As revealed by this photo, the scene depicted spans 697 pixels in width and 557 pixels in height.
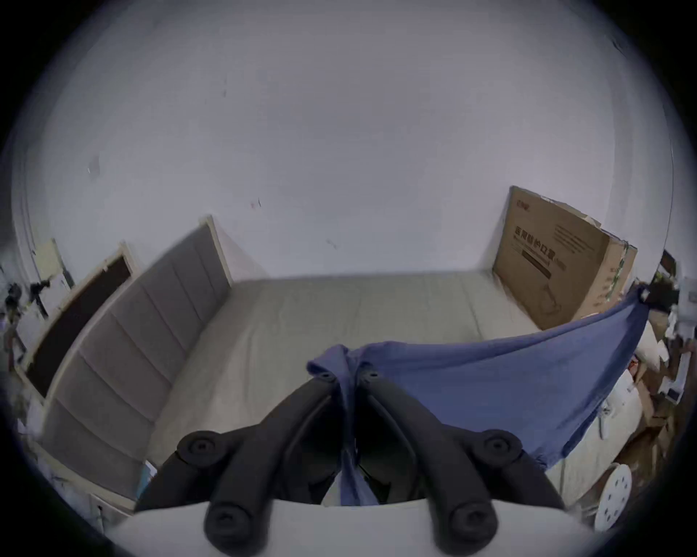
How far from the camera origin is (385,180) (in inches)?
31.18

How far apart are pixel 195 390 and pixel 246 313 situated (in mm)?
404

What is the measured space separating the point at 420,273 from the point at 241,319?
885 mm

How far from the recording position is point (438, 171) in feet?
2.492

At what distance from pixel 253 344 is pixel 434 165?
1020 millimetres

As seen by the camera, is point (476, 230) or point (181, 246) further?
point (476, 230)

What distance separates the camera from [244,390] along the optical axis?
0.524 metres

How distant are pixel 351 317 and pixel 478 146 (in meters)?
0.939

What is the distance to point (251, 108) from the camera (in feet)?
1.941

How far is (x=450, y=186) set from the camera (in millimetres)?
794

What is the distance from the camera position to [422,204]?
2.778ft

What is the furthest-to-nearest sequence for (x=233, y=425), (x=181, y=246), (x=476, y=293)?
(x=476, y=293) → (x=181, y=246) → (x=233, y=425)

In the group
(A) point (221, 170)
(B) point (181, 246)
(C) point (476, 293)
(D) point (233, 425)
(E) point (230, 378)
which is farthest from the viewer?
(C) point (476, 293)

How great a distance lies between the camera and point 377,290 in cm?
92.9

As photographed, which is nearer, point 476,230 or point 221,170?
point 221,170

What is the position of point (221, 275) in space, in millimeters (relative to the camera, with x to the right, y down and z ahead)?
(-651, -23, 934)

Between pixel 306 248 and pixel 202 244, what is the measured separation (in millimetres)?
502

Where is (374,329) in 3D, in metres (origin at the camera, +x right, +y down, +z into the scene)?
(0.091, 0.181, 0.731)

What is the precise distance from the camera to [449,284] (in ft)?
3.075

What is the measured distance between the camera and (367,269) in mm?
1035

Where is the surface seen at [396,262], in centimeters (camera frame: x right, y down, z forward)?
(24.1, -8.6, 101.4)

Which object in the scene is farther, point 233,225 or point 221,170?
point 233,225

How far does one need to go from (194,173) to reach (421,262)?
1.227 m
